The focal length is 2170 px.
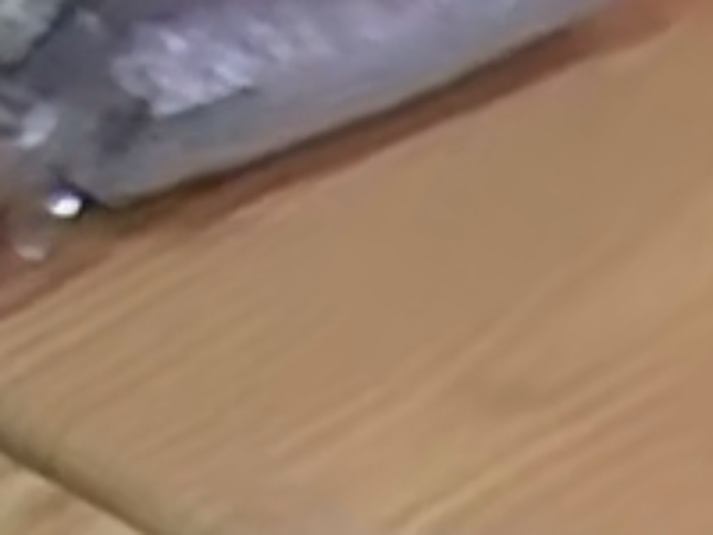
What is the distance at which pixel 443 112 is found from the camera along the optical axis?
70.4 cm

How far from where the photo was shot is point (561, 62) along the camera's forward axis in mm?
729

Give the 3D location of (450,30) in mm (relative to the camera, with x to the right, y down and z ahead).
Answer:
(29, -73, 672)

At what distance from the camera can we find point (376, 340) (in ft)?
2.090

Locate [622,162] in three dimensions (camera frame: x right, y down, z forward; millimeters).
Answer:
(88, -35, 741)

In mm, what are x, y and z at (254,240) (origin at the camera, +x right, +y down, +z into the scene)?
(-30, -8, 642)

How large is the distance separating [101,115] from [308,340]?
0.088 metres

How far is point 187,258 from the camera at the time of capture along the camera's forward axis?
625 mm

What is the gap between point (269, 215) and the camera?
0.654 m

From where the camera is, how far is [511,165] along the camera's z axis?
2.339 feet

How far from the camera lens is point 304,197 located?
66.6cm

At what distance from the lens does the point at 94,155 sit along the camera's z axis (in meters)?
0.601

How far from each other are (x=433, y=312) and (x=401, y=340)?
0.023 metres

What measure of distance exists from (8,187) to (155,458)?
0.283 feet

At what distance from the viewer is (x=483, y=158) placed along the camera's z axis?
0.708 m

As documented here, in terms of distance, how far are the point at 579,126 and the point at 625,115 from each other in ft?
0.069
